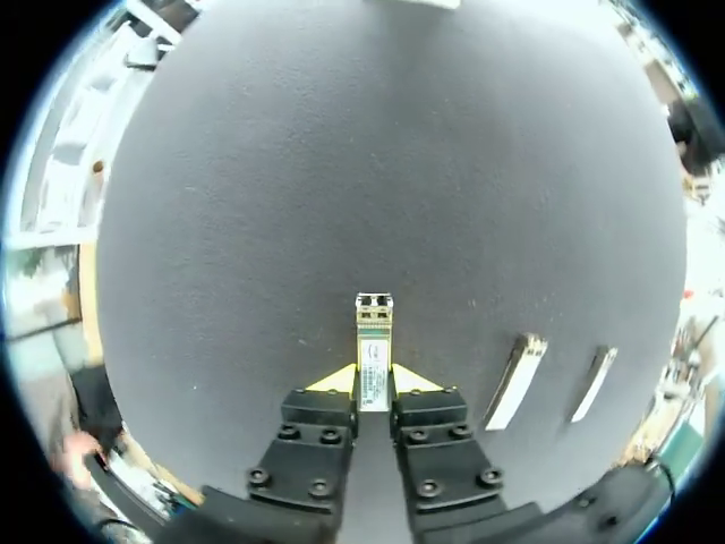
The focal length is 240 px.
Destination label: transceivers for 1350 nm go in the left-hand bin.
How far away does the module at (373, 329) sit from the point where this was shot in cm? 9.8
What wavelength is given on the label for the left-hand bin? 1350 nm
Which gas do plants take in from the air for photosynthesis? Carbon dioxide
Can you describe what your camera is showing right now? A fisheye view of my gripper with yellow-tipped jaws holding a small metal transceiver module over a dark grey surface, with two more slim metal modules lying to the right and clutter around the edges.
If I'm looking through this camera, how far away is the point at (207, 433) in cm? 11.5
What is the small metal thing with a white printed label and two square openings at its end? An optical transceiver module
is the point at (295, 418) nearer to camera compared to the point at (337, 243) yes
